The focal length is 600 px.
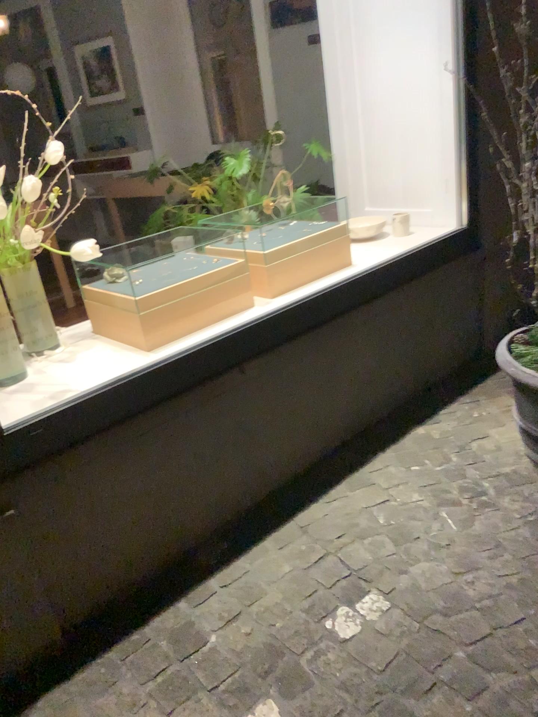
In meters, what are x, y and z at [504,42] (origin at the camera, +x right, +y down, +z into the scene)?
(1.09, -1.43, 2.76)

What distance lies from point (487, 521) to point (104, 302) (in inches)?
57.4

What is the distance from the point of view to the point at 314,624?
1656 mm

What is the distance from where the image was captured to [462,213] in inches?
109

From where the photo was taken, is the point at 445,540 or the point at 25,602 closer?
the point at 25,602

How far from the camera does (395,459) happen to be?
2307 mm

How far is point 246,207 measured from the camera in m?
3.14

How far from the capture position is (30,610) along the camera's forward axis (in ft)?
5.21

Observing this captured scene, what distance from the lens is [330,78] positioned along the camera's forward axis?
3.06 metres

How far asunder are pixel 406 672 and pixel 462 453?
978 mm

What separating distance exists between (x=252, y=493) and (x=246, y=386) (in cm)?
41

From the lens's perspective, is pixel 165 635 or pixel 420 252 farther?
pixel 420 252

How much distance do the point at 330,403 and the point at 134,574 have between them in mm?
955

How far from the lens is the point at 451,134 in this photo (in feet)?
8.74

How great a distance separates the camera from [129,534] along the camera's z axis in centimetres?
181

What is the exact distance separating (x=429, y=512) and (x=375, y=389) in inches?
25.5

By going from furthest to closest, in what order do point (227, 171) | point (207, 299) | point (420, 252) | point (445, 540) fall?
point (227, 171) > point (420, 252) > point (207, 299) > point (445, 540)

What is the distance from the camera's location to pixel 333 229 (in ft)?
8.02

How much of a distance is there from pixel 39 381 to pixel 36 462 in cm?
33

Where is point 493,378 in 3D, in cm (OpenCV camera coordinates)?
(106, 13, 282)

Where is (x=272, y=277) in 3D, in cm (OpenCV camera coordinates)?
(2, -28, 226)

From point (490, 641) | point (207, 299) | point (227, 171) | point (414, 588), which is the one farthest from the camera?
point (227, 171)

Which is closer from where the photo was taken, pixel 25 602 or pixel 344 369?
pixel 25 602
